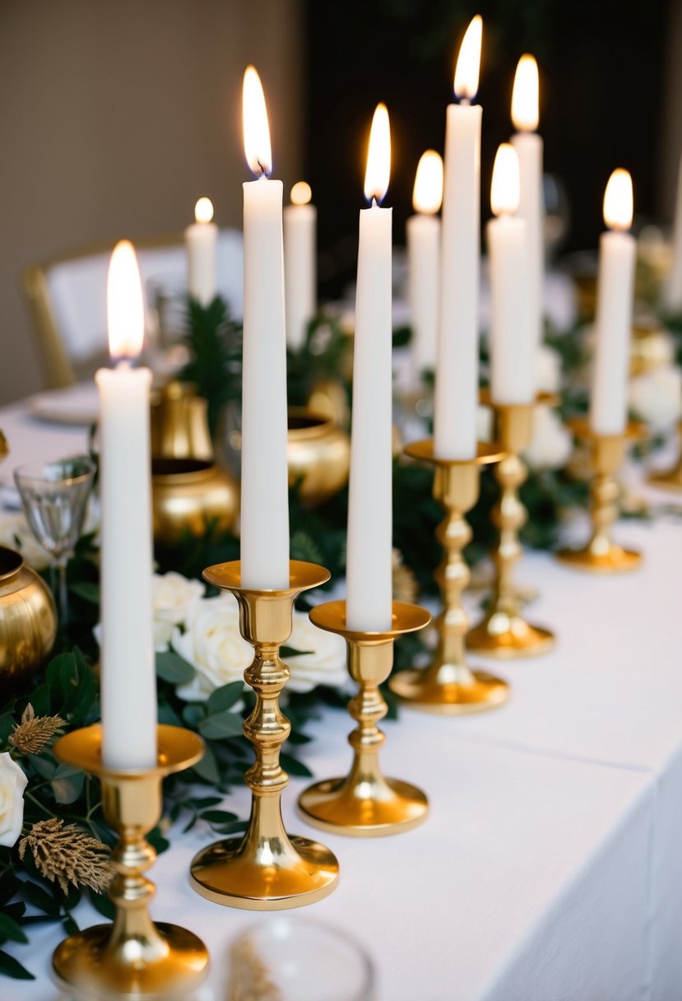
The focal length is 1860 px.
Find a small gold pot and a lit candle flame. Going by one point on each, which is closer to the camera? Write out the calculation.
Small gold pot: at (316, 455), depth: about 125.0 cm
Lit candle flame: at (125, 302), depth: about 72.6 cm
Comparison: 72.6 < 125.0
Answer: lit candle flame
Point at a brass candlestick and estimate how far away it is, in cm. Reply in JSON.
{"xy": [266, 728], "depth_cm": 86.7}
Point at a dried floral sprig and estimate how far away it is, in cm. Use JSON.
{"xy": [67, 855], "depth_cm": 85.0}
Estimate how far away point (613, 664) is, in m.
1.189
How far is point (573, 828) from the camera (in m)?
0.959
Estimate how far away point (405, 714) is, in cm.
110.2
